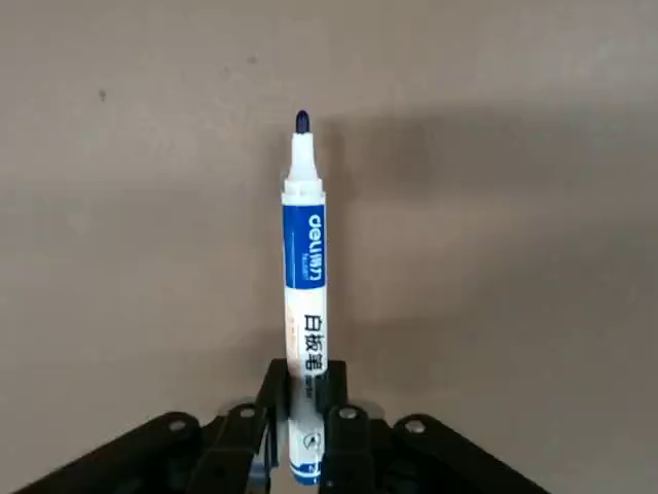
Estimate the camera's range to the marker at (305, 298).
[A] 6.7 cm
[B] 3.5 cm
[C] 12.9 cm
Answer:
C
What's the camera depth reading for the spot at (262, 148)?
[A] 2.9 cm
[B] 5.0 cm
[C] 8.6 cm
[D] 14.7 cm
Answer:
D
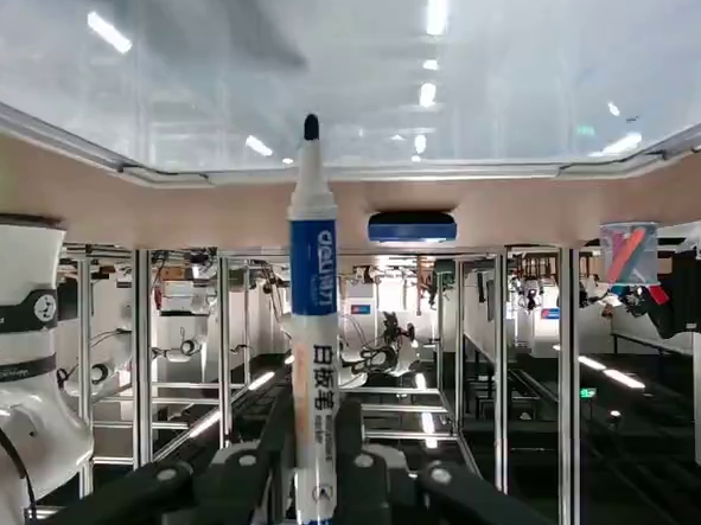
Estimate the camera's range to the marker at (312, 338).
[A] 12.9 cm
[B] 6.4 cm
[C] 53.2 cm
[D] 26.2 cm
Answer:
A
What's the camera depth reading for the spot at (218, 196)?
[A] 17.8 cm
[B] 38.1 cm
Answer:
B
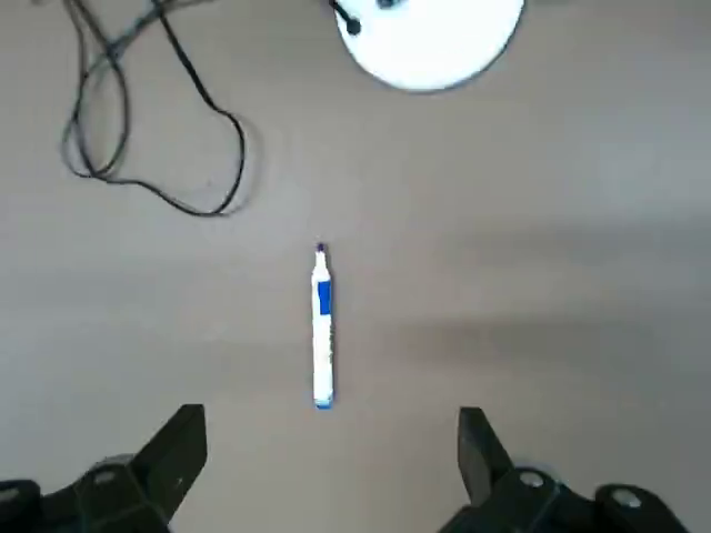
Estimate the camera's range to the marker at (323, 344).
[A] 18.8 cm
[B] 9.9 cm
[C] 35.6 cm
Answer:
C
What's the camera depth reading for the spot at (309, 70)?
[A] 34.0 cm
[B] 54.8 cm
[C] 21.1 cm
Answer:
A
